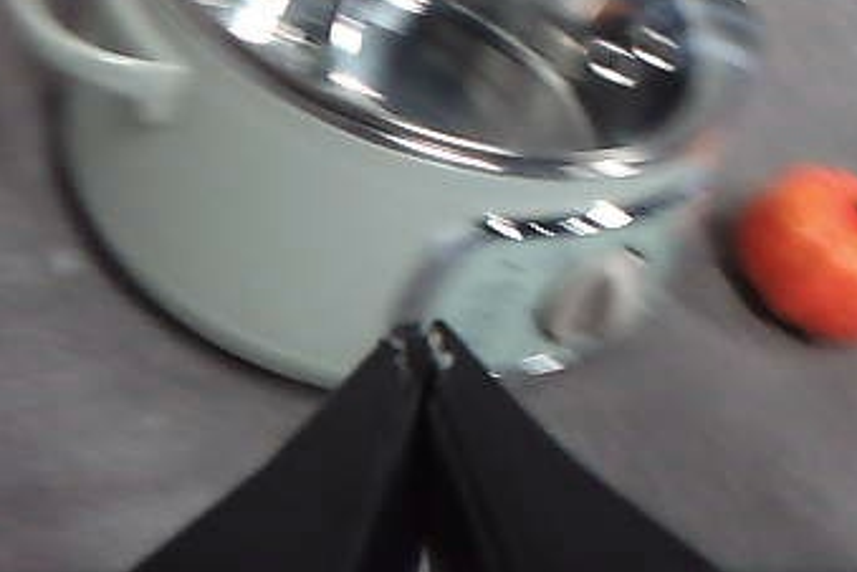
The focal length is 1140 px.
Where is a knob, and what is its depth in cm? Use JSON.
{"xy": [595, 304], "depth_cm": 36.9}
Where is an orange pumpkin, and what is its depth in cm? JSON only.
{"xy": [838, 254], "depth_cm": 49.4}
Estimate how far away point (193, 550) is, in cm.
8.3
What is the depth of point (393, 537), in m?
0.104
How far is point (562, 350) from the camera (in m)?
0.388
